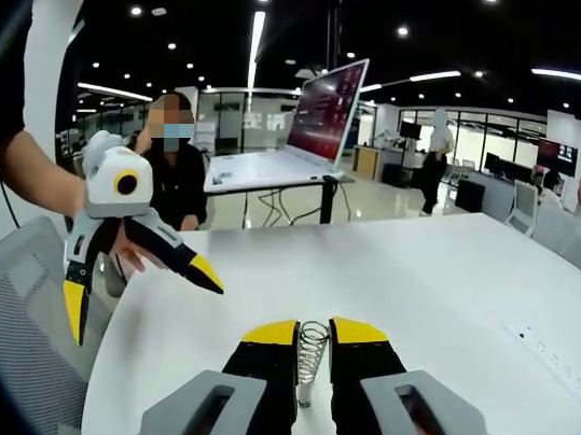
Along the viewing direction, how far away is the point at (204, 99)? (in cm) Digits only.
487
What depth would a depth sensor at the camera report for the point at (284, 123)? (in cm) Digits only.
501
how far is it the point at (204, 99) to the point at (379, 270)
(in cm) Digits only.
589
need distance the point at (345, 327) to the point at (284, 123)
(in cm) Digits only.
540
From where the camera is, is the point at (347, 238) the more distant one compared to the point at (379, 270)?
yes
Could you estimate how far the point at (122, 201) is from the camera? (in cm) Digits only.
18
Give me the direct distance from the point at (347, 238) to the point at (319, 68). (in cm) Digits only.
511
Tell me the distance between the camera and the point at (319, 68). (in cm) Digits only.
431
